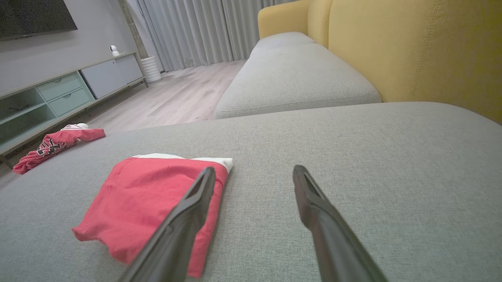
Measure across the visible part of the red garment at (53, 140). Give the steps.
Real size ≈ 5.4 cm
Endpoints: (50, 133), (58, 152)
Apparent size = √((58 - 50)² + (152 - 133)²) = 21 px
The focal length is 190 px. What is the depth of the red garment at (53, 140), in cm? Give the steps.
Distance from the camera = focal length × real size / apparent size = 190 × 5.4 / 21 = 48.9 cm
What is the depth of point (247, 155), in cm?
31.8
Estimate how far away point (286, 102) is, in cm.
61.1
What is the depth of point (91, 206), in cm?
23.1
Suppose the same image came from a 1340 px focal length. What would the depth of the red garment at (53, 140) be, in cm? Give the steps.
Distance from the camera = focal length × real size / apparent size = 1340 × 5.4 / 21 = 344.6 cm
